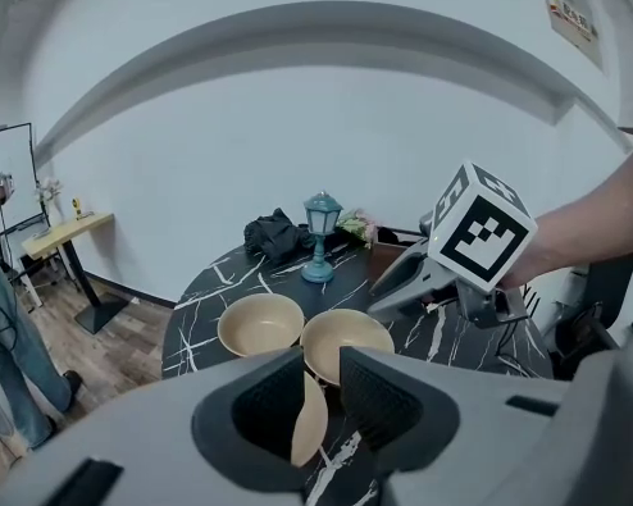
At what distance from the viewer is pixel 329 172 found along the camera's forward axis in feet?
2.241

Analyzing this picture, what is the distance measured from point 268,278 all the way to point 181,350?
0.226 metres

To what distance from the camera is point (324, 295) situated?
0.382m

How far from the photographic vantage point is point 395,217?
0.716m

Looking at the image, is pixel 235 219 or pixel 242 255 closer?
pixel 242 255

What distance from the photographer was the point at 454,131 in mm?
543

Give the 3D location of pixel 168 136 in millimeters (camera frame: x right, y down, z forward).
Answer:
(-682, -540, 687)

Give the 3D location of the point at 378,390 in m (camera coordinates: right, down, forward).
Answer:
(0.028, 0.062, 0.074)

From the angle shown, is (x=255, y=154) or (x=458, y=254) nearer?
(x=458, y=254)

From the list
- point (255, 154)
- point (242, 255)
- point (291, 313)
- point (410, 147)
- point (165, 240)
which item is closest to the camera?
point (291, 313)

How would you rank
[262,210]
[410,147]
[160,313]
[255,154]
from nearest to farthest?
[410,147], [255,154], [262,210], [160,313]

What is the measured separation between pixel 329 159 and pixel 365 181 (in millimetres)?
154

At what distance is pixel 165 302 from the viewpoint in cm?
118.9

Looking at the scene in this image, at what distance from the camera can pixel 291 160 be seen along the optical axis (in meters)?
0.683

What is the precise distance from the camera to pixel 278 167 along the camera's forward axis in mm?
699

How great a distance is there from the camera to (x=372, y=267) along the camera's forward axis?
0.412 m

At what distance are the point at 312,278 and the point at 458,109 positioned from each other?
30.63 inches

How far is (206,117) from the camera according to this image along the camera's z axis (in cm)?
63.9

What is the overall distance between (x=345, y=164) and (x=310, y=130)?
177 millimetres

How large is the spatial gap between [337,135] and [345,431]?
766mm

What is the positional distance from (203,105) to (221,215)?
0.485 meters

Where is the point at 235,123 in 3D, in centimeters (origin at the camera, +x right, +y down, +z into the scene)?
(-31.8, -50.6, 64.2)

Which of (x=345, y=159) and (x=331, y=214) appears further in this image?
(x=345, y=159)
